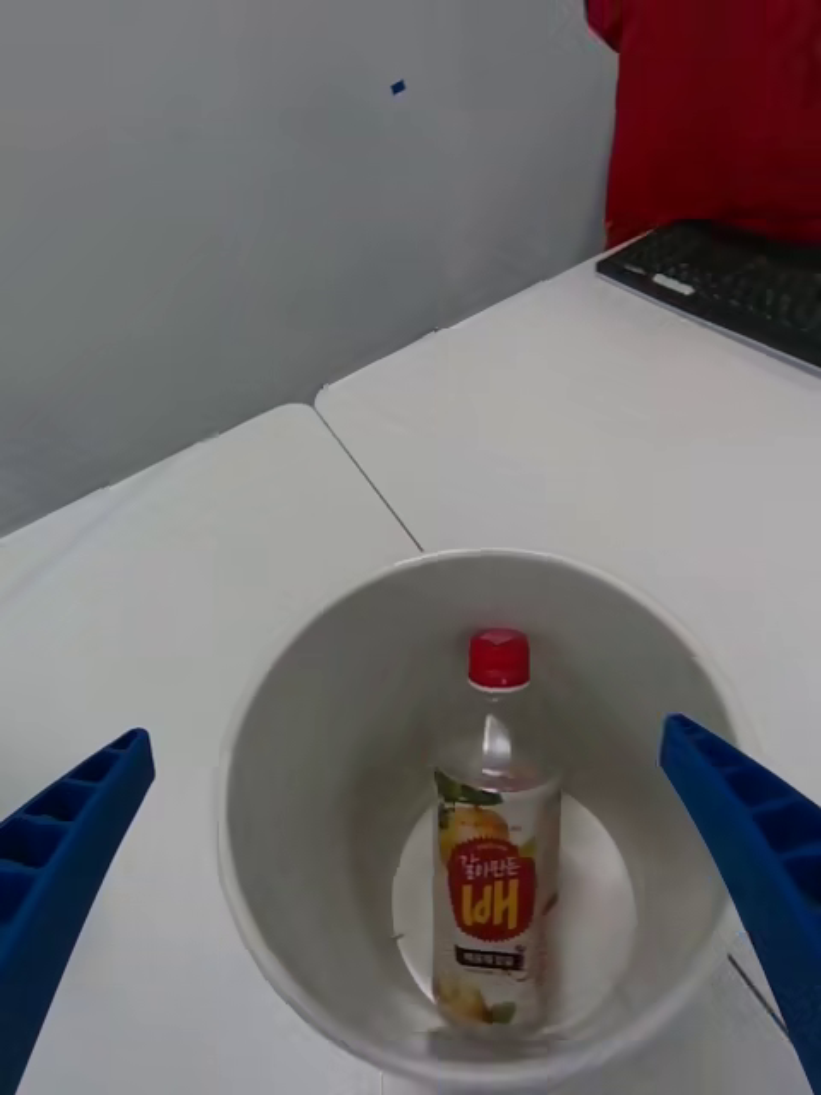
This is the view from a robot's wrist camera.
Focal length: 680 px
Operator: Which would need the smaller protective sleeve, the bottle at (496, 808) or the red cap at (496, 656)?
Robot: the red cap
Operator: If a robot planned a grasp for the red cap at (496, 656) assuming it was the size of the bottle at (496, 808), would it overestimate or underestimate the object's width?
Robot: overestimate
